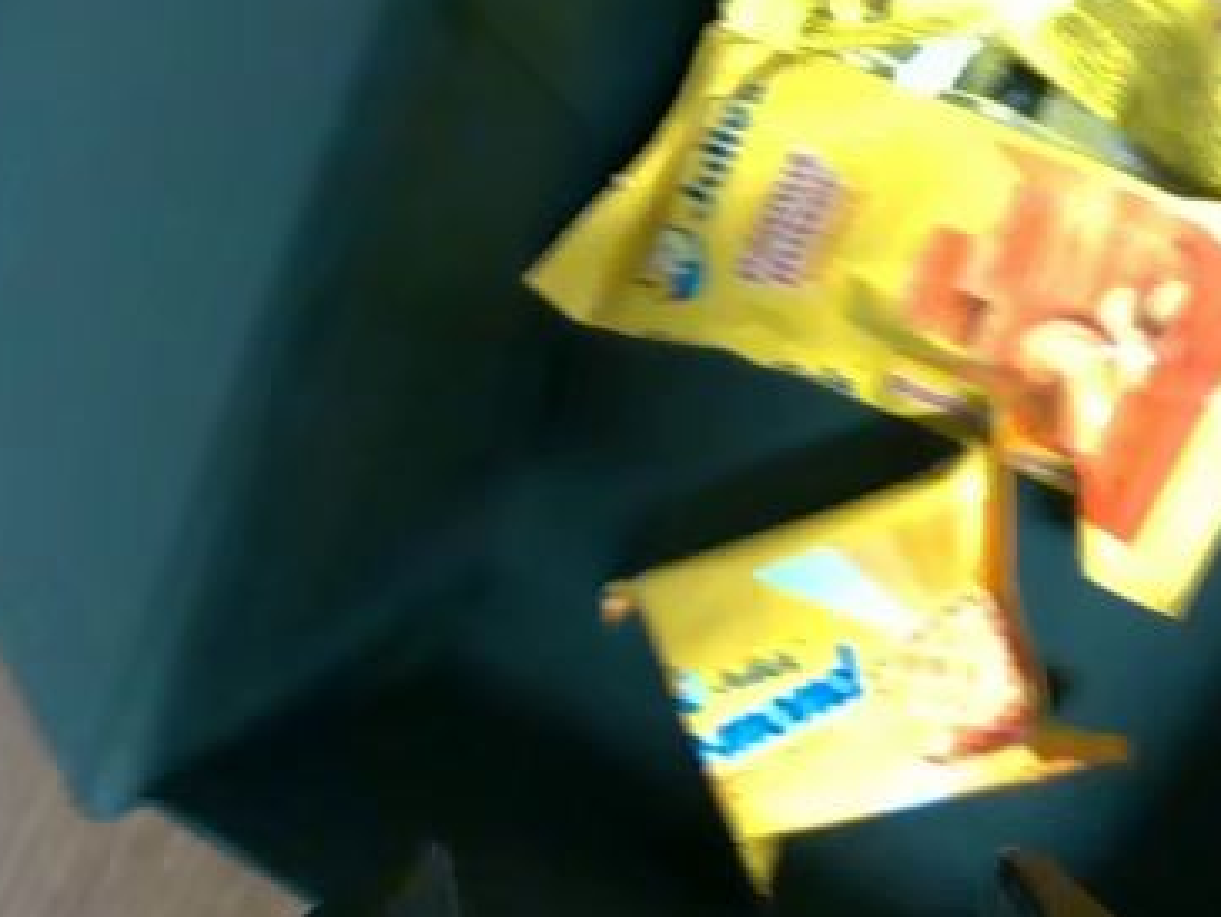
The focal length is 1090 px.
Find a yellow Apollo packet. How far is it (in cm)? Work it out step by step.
Pixel: (837, 630)
Edge pixels: (692, 739), (1017, 614)
Apparent span = sqrt((1017 - 692)^2 + (739 - 614)^2) = 348 px
True span: about 5.8 cm
Distance = focal length * true span / apparent span = 1090 * 5.8 / 348 = 18.2 cm
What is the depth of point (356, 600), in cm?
18.2
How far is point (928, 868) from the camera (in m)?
0.200
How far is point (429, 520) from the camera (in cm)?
19.3
